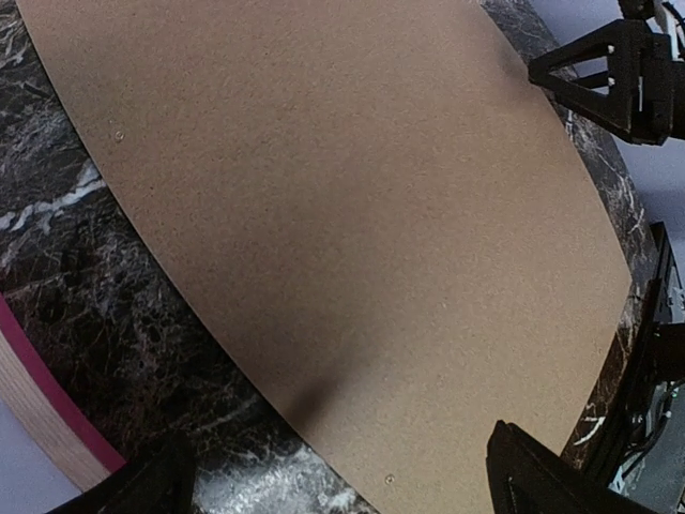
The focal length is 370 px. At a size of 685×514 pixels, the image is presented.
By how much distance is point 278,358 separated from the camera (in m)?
0.131

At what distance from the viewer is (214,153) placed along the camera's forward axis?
137 millimetres

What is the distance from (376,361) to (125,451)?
0.107 m

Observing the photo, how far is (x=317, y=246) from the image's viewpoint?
0.148 m

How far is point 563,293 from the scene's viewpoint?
0.718ft

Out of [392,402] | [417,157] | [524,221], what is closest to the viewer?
[392,402]

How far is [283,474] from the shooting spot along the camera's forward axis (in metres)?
0.127

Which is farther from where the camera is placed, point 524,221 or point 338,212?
point 524,221

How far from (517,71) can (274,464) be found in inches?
12.31

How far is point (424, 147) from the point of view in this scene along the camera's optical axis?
183mm

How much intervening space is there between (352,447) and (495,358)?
9.3 cm

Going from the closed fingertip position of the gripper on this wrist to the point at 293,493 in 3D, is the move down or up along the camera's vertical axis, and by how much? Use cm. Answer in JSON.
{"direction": "down", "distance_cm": 4.1}

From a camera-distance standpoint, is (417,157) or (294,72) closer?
(294,72)

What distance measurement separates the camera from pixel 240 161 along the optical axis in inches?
5.53

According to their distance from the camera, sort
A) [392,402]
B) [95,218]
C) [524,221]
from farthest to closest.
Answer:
1. [524,221]
2. [392,402]
3. [95,218]

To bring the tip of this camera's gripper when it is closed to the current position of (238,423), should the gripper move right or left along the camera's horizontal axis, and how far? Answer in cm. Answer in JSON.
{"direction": "left", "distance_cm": 3.8}

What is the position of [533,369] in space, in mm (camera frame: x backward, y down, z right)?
(-193, 68, 121)

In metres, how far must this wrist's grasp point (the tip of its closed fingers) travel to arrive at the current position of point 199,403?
0.058

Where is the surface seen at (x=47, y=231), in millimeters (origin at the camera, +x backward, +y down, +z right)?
(-105, -10, -104)

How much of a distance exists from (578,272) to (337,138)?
0.206 metres

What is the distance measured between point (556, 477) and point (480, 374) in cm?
12.0

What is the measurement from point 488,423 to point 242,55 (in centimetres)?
22.3

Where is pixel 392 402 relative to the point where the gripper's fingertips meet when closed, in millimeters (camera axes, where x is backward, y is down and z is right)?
(-59, 9, 23)

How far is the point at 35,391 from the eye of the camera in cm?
8.1

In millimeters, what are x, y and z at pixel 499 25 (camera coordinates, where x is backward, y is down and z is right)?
(-255, -204, 146)

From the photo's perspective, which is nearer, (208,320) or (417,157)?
(208,320)

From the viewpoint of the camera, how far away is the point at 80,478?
82 mm
